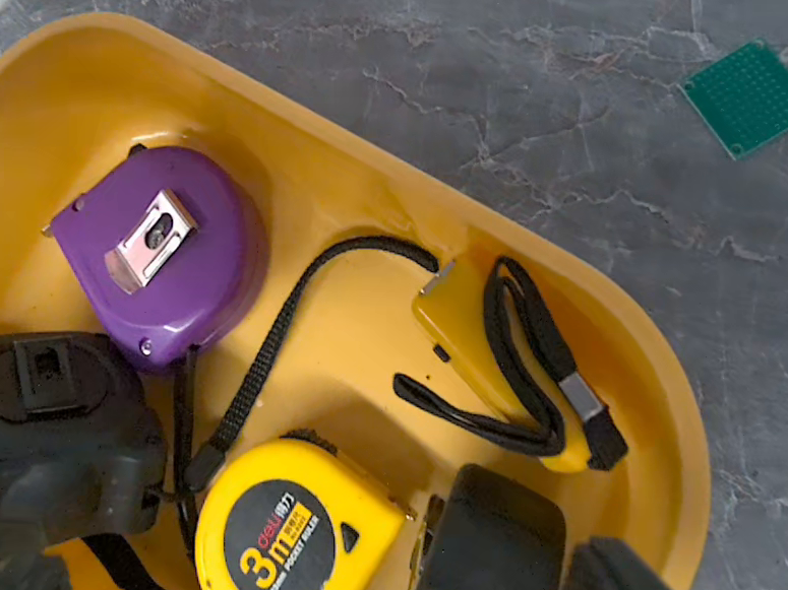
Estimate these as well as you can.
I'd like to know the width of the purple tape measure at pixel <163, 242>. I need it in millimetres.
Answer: 64 millimetres
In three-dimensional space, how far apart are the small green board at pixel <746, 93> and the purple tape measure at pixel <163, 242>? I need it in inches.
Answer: 8.0 inches
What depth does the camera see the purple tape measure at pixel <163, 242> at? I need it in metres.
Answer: 0.241 metres
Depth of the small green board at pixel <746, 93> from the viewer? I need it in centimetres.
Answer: 22.8 centimetres
